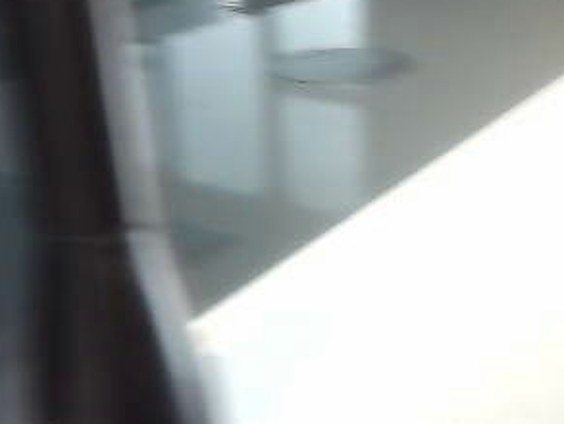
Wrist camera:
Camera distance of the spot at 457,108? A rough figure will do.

51 cm.

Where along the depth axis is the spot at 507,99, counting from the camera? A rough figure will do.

57 cm.

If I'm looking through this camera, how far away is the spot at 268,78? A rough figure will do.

36 cm.

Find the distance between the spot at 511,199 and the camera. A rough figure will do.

54 cm.

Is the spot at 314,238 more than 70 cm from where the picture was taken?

No.

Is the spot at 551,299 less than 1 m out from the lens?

Yes.

